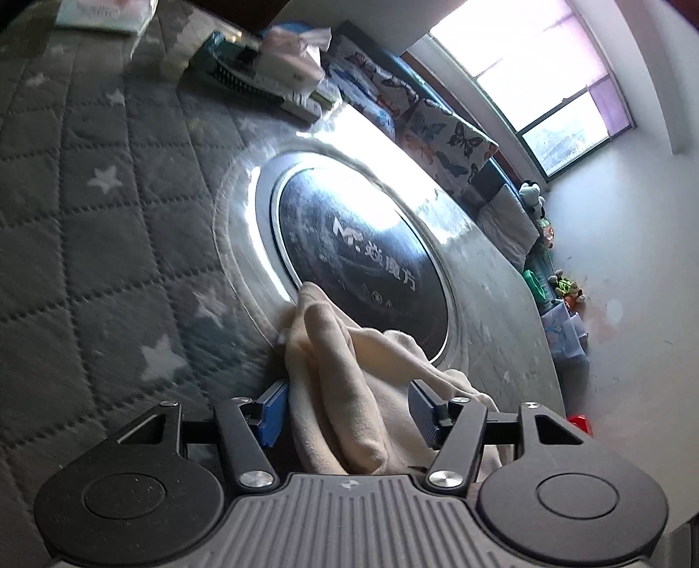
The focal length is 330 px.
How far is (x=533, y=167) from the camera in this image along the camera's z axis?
268.9cm

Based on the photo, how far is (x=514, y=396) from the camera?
16.01 inches

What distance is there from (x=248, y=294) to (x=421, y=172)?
49.4 centimetres

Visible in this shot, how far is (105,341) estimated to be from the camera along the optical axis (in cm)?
11.6

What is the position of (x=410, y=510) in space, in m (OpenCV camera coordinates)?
(0.011, 0.037, 0.051)

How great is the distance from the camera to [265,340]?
0.183m

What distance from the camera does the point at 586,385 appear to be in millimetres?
1819

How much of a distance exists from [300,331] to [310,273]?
7.1 cm

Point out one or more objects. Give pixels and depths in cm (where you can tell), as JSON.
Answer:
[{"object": "cream garment", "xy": [344, 372], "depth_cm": 15.8}, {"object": "wall", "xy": [637, 255]}, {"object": "round black hotplate", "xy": [362, 249], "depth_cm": 30.6}]

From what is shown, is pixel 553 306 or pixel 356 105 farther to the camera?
pixel 553 306

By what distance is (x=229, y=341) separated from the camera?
0.165 m

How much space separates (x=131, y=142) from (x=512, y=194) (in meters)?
2.479

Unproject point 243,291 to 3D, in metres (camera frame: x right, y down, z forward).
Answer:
(-0.064, -0.010, 0.187)

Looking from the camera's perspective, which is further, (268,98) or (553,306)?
(553,306)

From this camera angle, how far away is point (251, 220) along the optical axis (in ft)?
0.721

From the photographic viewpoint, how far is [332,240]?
278 mm

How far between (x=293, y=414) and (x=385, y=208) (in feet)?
0.988

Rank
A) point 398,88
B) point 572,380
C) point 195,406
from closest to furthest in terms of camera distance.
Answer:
point 195,406 < point 398,88 < point 572,380
